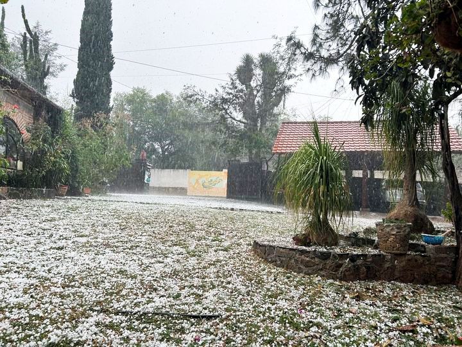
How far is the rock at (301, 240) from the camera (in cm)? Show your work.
Edges: (292, 239), (310, 239)
Physical size: about 17.0 cm
Size in pixels = 310 - 292 = 18 px
Focal length: about 310 px
Distance = focal length * physical size / size in pixels = 310 * 17.0 / 18 = 292.8 cm
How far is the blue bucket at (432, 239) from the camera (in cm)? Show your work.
Edges: (421, 238), (443, 240)
Physical size: about 19.9 cm
Size in pixels = sqrt((443 - 421)^2 + (240 - 238)^2) = 22 px
Distance = focal length * physical size / size in pixels = 310 * 19.9 / 22 = 280.4 cm
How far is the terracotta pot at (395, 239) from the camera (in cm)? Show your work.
Edges: (376, 235), (410, 235)
Physical size: about 27.1 cm
Size in pixels = 410 - 376 = 34 px
Distance = focal length * physical size / size in pixels = 310 * 27.1 / 34 = 247.1 cm
